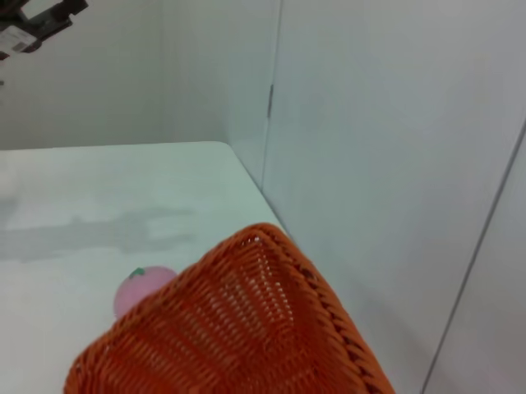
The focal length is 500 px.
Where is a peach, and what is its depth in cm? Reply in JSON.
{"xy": [136, 289], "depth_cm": 47.4}
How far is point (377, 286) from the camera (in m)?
0.464
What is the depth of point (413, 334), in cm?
41.8
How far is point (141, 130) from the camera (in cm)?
128.8
